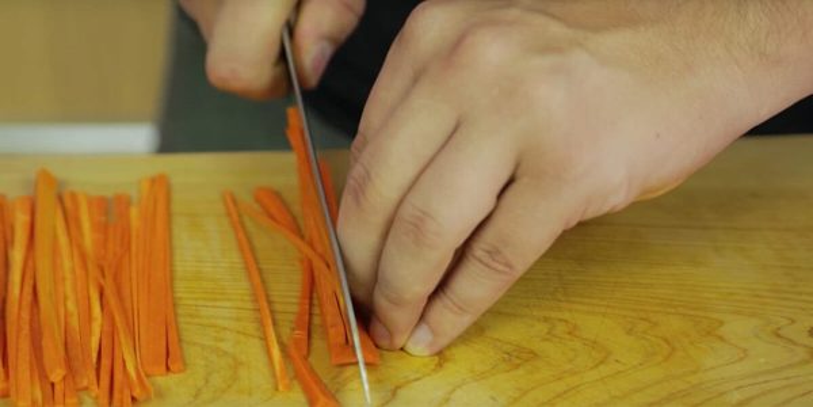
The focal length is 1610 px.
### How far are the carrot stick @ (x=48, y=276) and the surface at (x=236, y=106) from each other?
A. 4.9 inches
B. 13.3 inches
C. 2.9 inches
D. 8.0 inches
D

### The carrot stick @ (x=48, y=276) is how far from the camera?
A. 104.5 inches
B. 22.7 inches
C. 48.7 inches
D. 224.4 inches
B

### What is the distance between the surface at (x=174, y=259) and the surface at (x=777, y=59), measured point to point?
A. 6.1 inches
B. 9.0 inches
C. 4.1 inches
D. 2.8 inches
B

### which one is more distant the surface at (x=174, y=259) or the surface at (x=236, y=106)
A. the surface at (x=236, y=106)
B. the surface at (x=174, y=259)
A

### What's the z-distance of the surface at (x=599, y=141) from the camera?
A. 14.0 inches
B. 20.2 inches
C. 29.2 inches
B

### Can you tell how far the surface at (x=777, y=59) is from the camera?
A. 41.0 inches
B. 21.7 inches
B

